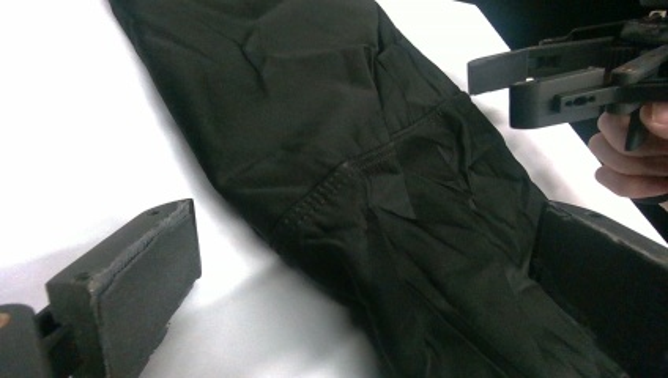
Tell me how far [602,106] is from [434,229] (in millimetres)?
110

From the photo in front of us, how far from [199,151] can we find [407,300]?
0.08m

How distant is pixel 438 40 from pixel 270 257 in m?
0.26

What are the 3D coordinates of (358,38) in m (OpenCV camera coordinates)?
(0.013, -0.075, 0.169)

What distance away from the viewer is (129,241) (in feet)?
0.20

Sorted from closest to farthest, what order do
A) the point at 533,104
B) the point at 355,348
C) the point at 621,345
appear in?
the point at 621,345, the point at 355,348, the point at 533,104

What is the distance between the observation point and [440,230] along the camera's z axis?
12.7 centimetres

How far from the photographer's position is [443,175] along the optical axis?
0.17m

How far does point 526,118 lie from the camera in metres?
0.17

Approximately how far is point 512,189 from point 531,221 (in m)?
0.02

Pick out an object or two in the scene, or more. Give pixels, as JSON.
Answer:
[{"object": "cloth", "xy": [394, 196]}]

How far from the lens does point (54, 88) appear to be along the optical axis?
0.10 m

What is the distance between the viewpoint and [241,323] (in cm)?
9.6

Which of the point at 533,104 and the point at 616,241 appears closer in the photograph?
the point at 616,241

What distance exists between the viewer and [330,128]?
0.428 feet

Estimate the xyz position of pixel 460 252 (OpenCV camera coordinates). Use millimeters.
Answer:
(47, 23, 123)

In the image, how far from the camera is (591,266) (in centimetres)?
7.3

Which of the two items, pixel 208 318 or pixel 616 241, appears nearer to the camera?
pixel 616 241
